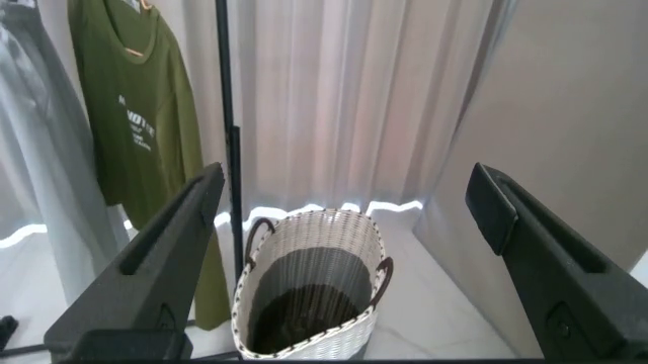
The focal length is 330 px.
The spot at pixel (304, 172): more than 0.7 m from the lens or not? Write 1 for yes and 0 for no. 1
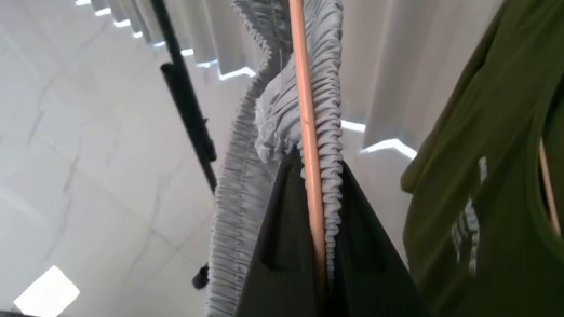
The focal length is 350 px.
The spot at pixel (129, 80): more than 1 m from the lens or not? Write 1 for yes and 0 for no. 1
